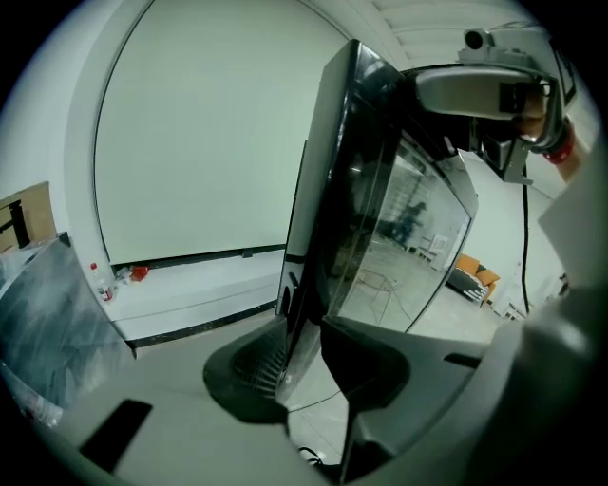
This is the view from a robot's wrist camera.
The camera's distance to pixel x=216, y=335 comes out to 81 cm.
The direct distance between pixel x=293, y=160 and pixel x=266, y=201 works out to 33 cm.
Measured from the camera, pixel x=261, y=319 is 103 cm away.
